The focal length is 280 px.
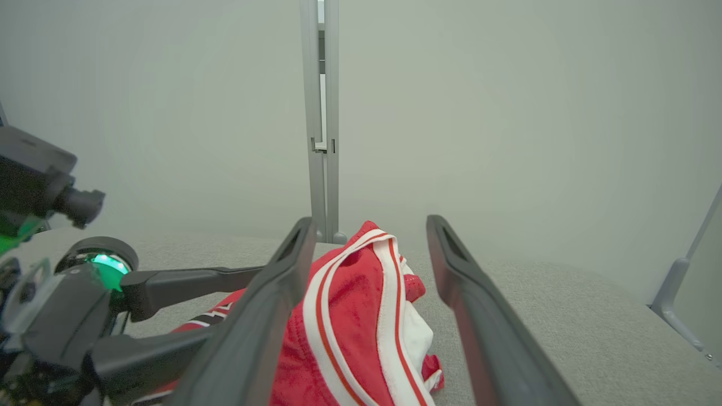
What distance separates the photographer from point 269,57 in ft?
2.135

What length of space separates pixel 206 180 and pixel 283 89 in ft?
1.148

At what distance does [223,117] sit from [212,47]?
0.162m

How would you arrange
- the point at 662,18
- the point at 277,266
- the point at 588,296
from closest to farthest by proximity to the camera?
1. the point at 277,266
2. the point at 588,296
3. the point at 662,18

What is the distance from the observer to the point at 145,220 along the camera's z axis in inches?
34.12

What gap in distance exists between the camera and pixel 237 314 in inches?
2.72

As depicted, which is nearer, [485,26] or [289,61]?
[485,26]

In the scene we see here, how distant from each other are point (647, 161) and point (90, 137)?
58.15 inches

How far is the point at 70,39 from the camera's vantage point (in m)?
0.687

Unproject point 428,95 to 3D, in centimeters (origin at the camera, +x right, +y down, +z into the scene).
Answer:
(15.8, -24.7, 63.6)

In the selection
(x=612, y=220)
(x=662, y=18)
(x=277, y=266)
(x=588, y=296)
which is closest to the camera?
(x=277, y=266)

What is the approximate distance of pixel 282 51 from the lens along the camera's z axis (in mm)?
643

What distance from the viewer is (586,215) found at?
0.688m

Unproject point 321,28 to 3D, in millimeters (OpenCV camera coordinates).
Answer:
(-86, -394, 622)

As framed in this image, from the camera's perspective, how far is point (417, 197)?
2.386ft

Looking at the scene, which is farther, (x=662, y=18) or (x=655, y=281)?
(x=655, y=281)

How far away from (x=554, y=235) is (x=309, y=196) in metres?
0.658

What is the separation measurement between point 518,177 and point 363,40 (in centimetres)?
49.0

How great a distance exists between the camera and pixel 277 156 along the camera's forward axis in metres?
0.736

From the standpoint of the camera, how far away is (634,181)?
2.111 ft

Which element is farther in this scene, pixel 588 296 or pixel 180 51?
pixel 180 51

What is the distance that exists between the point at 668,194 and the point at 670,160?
0.287 feet

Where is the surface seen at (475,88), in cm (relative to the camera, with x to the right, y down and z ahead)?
(26.0, -25.6, 62.0)
